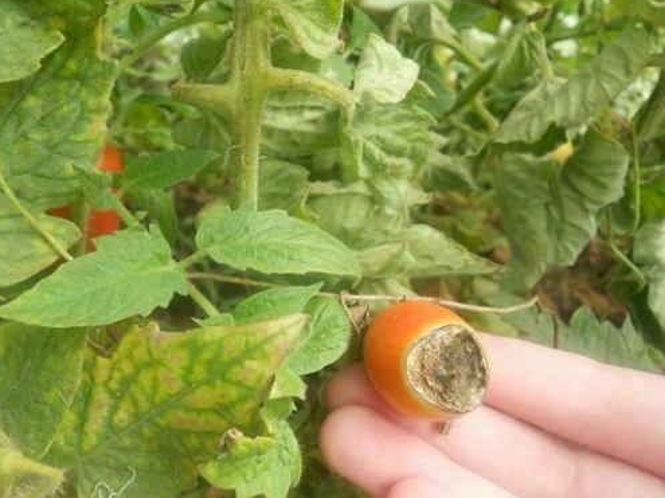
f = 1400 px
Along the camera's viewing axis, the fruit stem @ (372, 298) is 0.420 metres out.
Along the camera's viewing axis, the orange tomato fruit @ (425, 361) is 0.410 metres out.
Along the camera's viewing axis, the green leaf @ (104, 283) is 0.351 metres out.
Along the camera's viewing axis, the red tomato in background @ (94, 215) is 0.441 metres out.
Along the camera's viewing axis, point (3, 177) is 0.381 metres out.
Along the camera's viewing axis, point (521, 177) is 0.510 metres out.
